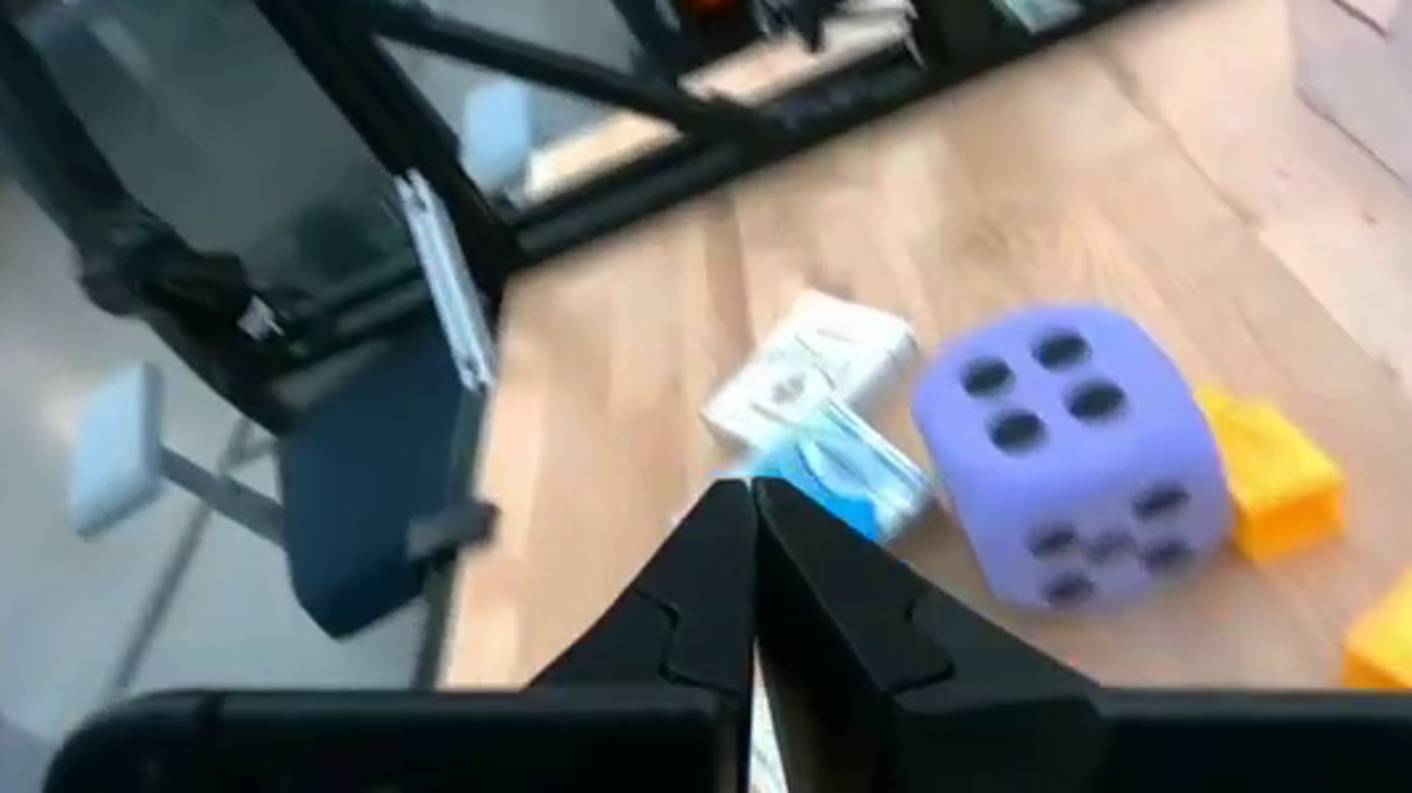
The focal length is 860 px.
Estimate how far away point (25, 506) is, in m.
2.622
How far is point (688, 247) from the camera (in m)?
0.579
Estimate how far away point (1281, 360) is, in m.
0.332
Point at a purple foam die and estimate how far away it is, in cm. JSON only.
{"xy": [1059, 416], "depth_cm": 26.9}
